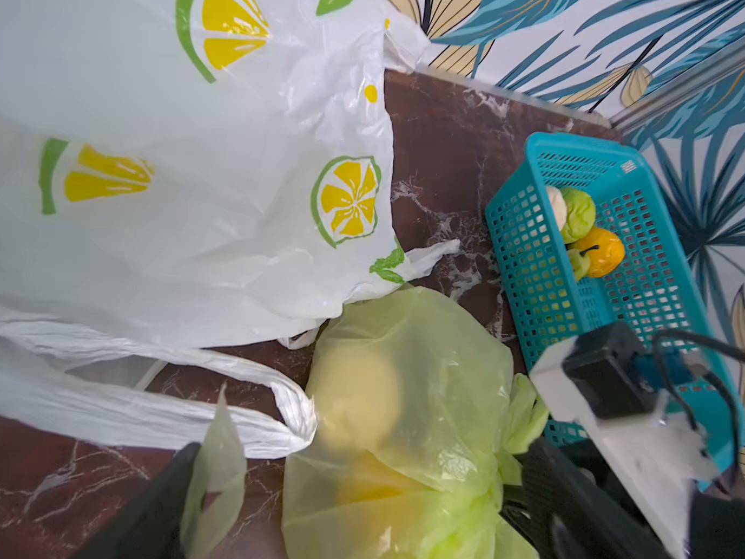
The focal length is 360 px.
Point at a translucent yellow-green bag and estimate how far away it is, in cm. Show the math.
Location: (393, 486)
Edges: (317, 431), (540, 431)
Size in the image = 540 − 317 = 223 px
Real size ≈ 14.9 cm
Depth = focal length × real size ÷ size in the image = 360 × 14.9 ÷ 223 = 24.1 cm
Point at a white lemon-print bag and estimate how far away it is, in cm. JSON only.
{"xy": [242, 141], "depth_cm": 22.7}
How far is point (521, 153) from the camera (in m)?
0.553
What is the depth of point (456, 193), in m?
0.459
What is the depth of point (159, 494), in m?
0.075
